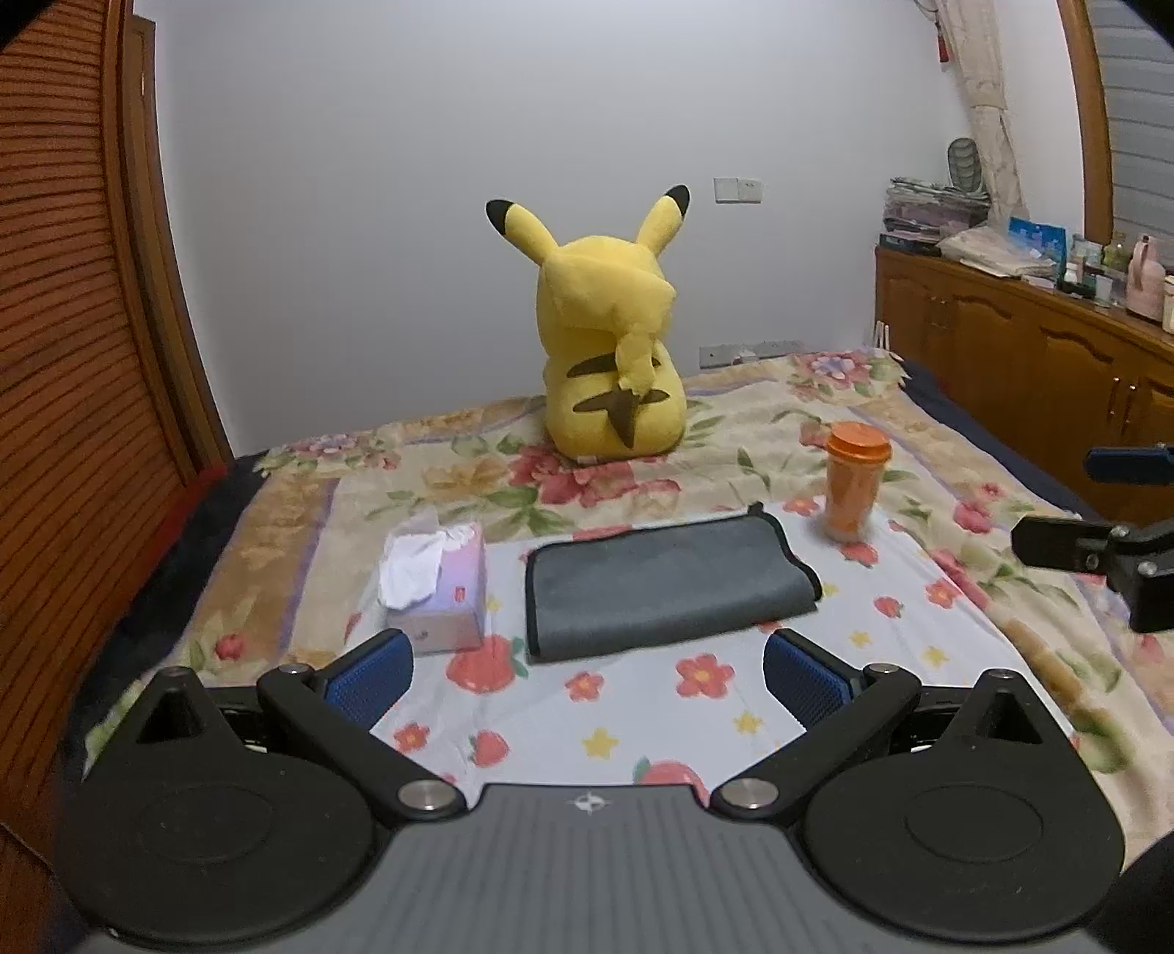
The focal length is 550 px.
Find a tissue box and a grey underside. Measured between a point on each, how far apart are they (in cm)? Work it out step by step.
Tissue box: pixel (446, 621), depth ~ 51.1 cm
Grey underside: pixel (690, 581), depth ~ 57.5 cm
Difference across the image ~ 24.9 cm
Depth difference = 57.5 - 51.1 = 6.4 cm
Distance = sqrt(difference across the image**2 + depth difference**2) = sqrt(24.9**2 + 6.4**2) = 25.7 cm
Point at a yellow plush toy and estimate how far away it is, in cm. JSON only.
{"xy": [605, 296], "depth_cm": 75.3}
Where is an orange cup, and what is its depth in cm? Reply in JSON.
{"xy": [858, 448], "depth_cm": 55.7}
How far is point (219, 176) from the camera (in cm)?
126.0
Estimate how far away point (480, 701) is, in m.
0.473
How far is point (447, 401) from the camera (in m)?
1.844
